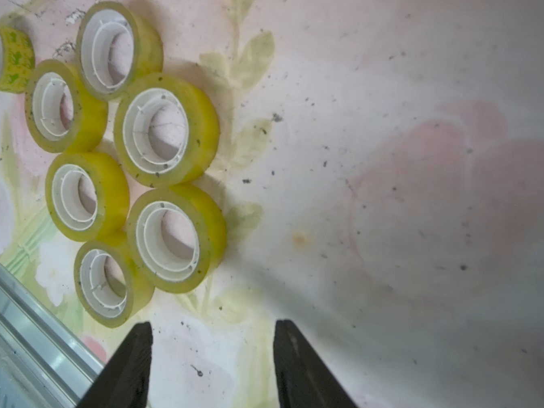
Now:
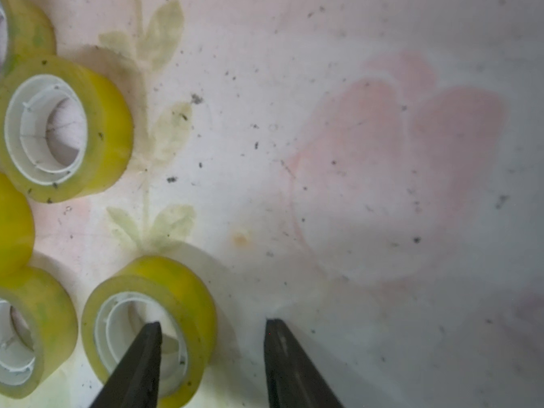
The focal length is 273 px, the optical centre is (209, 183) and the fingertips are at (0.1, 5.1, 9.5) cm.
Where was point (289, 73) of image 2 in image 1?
[364, 106]
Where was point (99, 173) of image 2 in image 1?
[192, 170]
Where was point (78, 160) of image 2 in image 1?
[177, 158]
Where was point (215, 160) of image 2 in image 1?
[286, 171]
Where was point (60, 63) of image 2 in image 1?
[172, 80]
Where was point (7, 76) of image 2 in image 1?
[129, 85]
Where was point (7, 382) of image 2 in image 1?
[103, 314]
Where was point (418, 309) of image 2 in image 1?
[454, 326]
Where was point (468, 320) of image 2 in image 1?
[501, 345]
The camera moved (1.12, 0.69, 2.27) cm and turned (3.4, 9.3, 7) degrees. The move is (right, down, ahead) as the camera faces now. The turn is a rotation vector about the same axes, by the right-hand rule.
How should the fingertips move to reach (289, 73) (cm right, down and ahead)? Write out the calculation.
In image 1: (364, 106)
Lens distortion: small
Corrected for the turn = (364, 106) rotated by (-3.4, -9.3, -7) degrees = (300, 114)
Shift in y = 114 - 73 = 41 px
Pixels from centre = 114 - 183 = -69 px
Depth = (focal length · move down - pixels from centre · move ahead) / shift = (273 · 0.69 - (-69) · 2.27) / 41 = (188.37 - (-156.63)) / 41 = 345 / 41 = 8.4 cm
Right of the camera ≈ 2.5 cm
Down from the camera ≈ -3.2 cm
Offset = (right, down, depth) - fingertips = (2.5, -3.2, 8.4) - (0.1, 5.1, 9.5) = (2.4, -8.3, -1.1) cm
Between the fingers? no
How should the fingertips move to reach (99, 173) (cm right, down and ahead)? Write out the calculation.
In image 1: (192, 170)
Lens distortion: small
Corrected for the turn = (192, 170) rotated by (-3.4, -9.3, -7) degrees = (146, 191)
Shift in x = 146 - 99 = 47 px
Pixels from centre = 146 - 209 = -63 px
Depth = (focal length · move right - pixels from centre · move ahead) / shift = (273 · 1.12 - (-63) · 2.27) / 47 = (305.76 - (-143.01)) / 47 = 448.77 / 47 = 9.5 cm
Right of the camera = (x - centre x) · depth / focal length = (99 - 209) · 9.5 / 273 = -3.8 cm
Down from the camera = (y - centre y) · depth / focal length = (173 - 183) · 9.5 / 273 = -0.3 cm
Offset = (right, down, depth) - fingertips = (-3.8, -0.3, 9.5) - (0.1, 5.1, 9.5) = (-3.9, -5.4, 0.0) cm
Between the fingers? no
